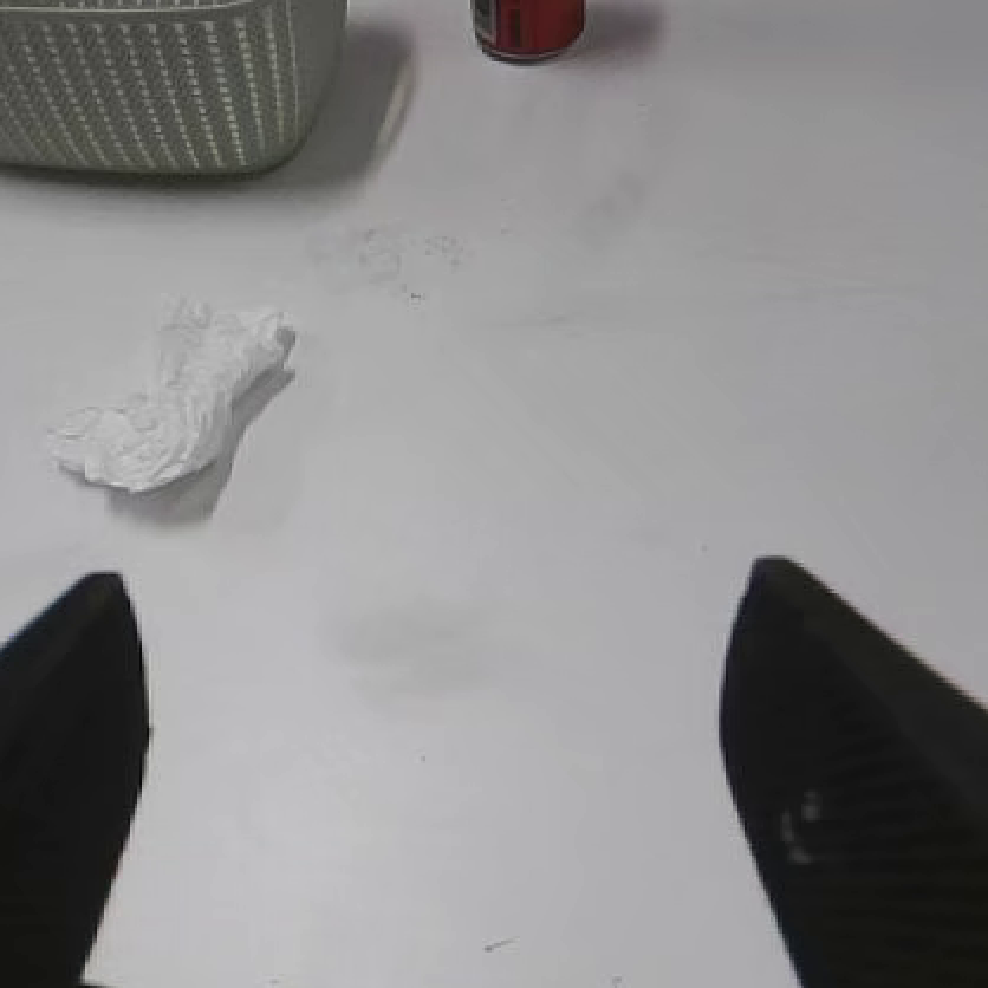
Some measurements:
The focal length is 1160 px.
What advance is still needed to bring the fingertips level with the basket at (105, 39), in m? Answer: About 0.373 m.
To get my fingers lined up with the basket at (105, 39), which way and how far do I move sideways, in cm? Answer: 12.1 cm to the left.
